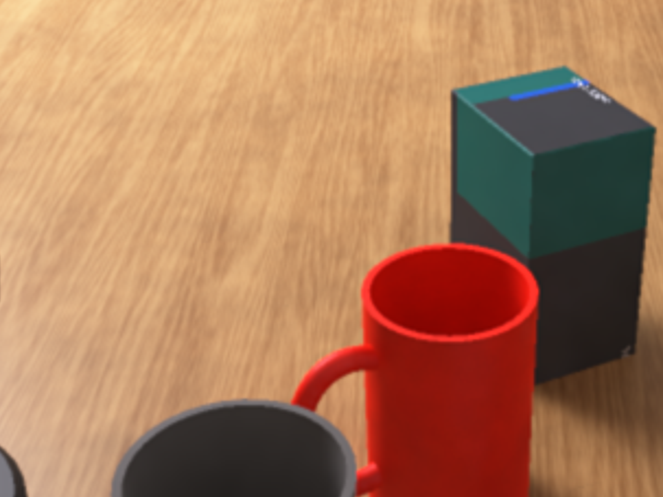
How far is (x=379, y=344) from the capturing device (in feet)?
1.547

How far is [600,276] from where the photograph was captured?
1.896 feet

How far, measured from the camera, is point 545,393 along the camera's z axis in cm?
59.1

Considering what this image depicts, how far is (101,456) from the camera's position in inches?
22.40

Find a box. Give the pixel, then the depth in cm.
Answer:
(559, 206), 54.8 cm

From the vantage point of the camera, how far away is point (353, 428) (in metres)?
0.577

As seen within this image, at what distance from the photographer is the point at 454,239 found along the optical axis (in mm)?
628

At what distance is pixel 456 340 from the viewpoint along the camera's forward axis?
0.454 meters

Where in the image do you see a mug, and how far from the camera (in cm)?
[443,395], 46.7 cm
